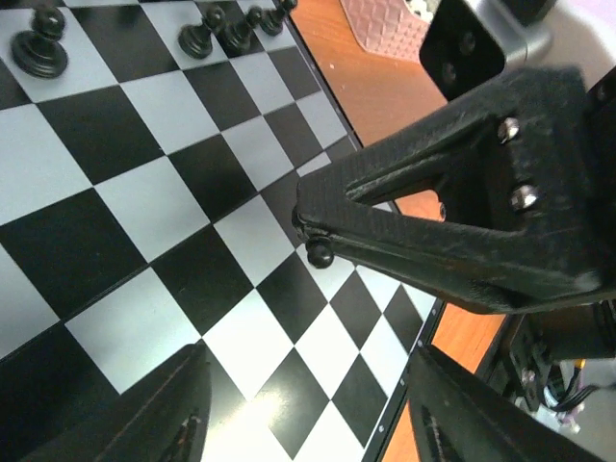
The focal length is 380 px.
Depth of the spot at (x=134, y=296) from the viewer? No need to be exact. -> 13 centimeters
What depth would a depth sensor at the camera report for the spot at (x=53, y=274)? No need to be exact. -> 11 centimeters
Camera distance of the spot at (x=62, y=404)? No need to be exact. -> 10 centimeters
What's the camera depth reading for the spot at (x=473, y=294)? No need to be exact. -> 13 centimeters
